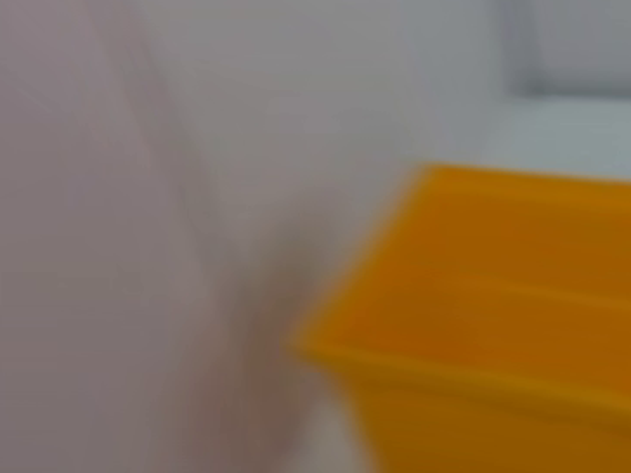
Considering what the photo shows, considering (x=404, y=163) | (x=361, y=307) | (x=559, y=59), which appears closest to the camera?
(x=361, y=307)

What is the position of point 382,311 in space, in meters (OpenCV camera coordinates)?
(0.029, 0.033, 0.463)

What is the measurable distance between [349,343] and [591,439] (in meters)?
0.115

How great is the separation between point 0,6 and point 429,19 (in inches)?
14.31

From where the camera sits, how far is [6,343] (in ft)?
1.302

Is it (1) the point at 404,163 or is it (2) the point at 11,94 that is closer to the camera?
(2) the point at 11,94

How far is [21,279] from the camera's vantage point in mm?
401

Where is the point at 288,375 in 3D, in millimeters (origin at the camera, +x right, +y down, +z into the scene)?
(-14, 74, 567)

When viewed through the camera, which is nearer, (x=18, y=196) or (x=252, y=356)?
(x=18, y=196)

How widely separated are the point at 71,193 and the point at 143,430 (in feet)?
0.370

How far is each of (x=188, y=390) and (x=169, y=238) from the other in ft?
0.238

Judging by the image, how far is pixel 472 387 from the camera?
1.204ft

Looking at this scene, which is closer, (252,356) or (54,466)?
(54,466)

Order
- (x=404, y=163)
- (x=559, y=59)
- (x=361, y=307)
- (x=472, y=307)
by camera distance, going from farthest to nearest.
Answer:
(x=559, y=59) → (x=404, y=163) → (x=472, y=307) → (x=361, y=307)

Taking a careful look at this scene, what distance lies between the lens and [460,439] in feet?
1.290

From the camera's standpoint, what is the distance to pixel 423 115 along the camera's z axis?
68.5cm

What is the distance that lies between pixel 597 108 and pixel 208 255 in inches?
13.89

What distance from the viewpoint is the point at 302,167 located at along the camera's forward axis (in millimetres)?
568

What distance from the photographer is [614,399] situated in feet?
1.126

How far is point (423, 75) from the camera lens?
69.2cm

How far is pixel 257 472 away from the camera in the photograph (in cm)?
52.1

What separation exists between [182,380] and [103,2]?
0.171m

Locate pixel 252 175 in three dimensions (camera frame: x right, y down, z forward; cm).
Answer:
(-3.1, -3.0, 52.9)
